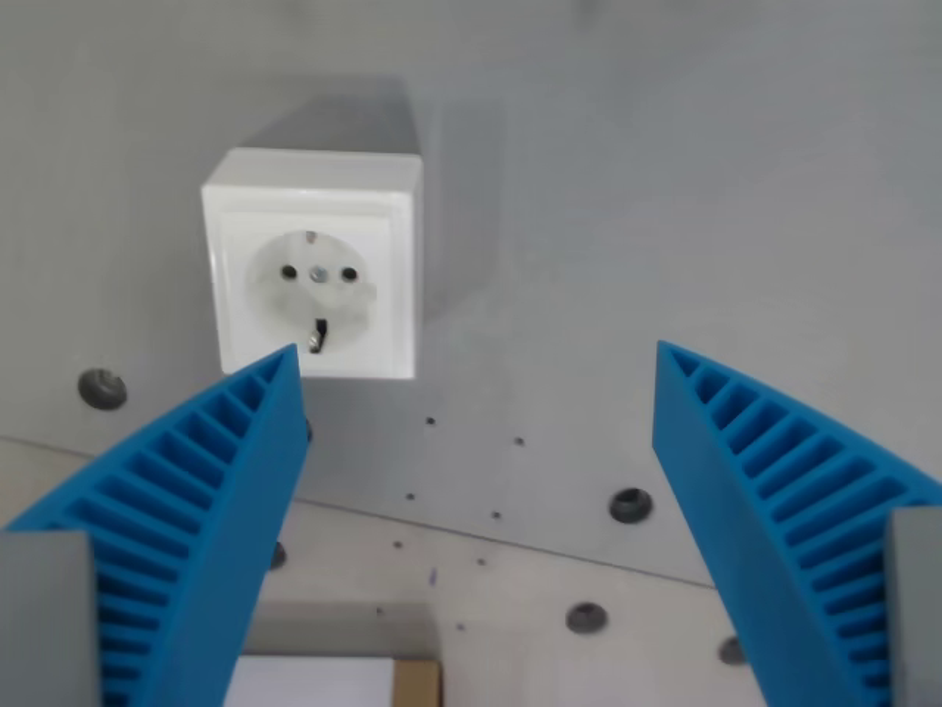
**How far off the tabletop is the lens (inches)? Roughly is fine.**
roughly 12 inches

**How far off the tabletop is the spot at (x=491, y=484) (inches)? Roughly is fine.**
roughly 0 inches

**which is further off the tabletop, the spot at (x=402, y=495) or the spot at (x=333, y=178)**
the spot at (x=333, y=178)

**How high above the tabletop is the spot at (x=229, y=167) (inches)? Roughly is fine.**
roughly 1 inch

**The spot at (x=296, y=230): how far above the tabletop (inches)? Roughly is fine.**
roughly 2 inches

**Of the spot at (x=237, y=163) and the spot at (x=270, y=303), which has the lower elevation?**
the spot at (x=237, y=163)

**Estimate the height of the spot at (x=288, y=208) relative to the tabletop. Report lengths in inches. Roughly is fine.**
roughly 2 inches

